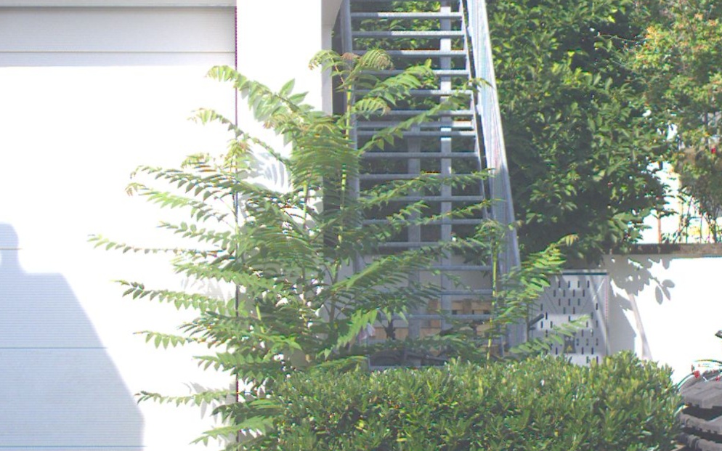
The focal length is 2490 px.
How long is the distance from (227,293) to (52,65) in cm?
178

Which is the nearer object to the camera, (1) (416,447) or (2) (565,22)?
(1) (416,447)

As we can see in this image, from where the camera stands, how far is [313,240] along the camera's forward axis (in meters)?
13.4

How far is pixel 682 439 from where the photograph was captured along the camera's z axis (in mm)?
13190

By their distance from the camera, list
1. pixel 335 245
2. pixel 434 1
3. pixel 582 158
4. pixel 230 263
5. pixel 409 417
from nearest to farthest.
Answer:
pixel 409 417, pixel 335 245, pixel 230 263, pixel 434 1, pixel 582 158

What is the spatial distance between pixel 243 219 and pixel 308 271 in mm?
980

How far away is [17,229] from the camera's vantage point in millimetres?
15433

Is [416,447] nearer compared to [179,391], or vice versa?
[416,447]

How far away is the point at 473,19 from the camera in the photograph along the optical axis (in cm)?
2238

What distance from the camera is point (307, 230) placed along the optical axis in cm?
1464

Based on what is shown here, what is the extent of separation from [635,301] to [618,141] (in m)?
1.73

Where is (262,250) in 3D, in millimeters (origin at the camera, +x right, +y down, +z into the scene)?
(-564, 145, 14254)

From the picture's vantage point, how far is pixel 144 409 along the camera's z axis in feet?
50.8

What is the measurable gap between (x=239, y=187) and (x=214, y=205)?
0.92 metres

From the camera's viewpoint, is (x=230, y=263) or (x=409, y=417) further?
(x=230, y=263)

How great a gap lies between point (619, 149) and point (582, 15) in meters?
1.42

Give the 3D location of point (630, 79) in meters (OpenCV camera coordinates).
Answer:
(2.82, -1.52, 26.18)

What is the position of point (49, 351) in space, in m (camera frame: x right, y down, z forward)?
(-1.94, 0.78, 15.43)

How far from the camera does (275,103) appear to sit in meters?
14.8

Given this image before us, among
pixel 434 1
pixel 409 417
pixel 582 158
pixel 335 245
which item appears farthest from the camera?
pixel 582 158

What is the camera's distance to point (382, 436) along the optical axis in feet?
42.0

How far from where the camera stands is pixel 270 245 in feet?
47.0

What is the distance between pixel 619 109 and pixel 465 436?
13.7 metres
